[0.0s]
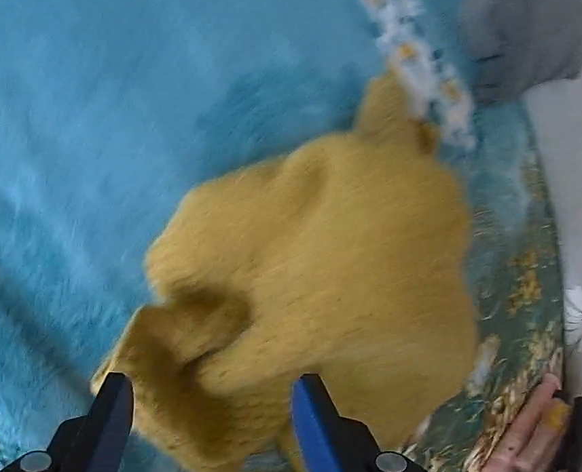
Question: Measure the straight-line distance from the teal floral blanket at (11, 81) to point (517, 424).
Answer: 29.6 inches

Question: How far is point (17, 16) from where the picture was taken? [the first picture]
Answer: 7.5 inches

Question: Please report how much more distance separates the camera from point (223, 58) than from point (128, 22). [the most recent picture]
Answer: 1.6 inches

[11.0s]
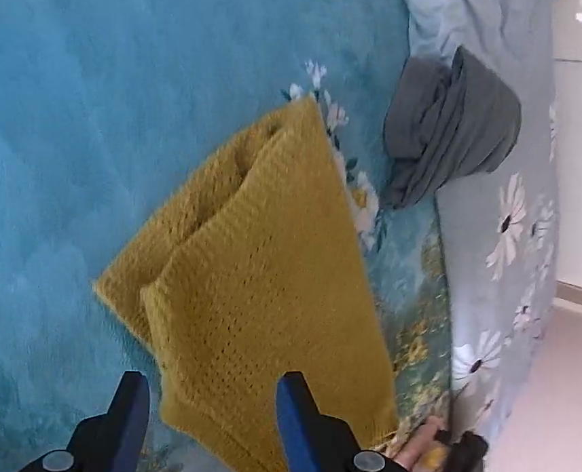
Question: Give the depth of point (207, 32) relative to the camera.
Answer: 12.3 inches

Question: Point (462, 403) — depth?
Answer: 33.2 inches

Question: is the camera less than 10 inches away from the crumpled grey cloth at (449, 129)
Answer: No

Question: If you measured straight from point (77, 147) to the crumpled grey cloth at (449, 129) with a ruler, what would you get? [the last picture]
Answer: 16.5 inches

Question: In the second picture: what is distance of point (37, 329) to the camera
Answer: 9.8 inches

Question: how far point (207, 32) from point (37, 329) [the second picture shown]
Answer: 10.6 inches

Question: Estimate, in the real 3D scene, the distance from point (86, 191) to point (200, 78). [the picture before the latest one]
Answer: 4.2 inches

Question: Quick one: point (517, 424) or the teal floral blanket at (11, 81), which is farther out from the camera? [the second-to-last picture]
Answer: Point (517, 424)

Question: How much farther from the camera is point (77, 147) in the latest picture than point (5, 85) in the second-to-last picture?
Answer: 2.5 inches

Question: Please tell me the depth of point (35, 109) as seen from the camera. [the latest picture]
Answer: 9.0 inches

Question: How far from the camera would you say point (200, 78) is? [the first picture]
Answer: 10.3 inches

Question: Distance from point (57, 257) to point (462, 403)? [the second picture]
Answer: 35.1 inches

